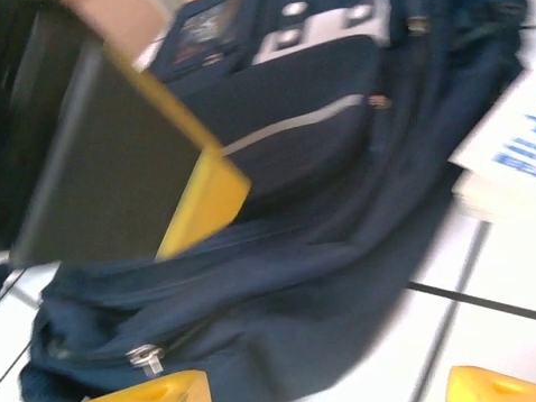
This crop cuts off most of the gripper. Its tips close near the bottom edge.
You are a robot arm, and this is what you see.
From the viewpoint of this photo, the bag at (339,72) is twenty-seven centimetres away.
Aligning the claw with the bag at (339,72) in the gripper's own frame takes one centimetre to the right and four centimetres up.
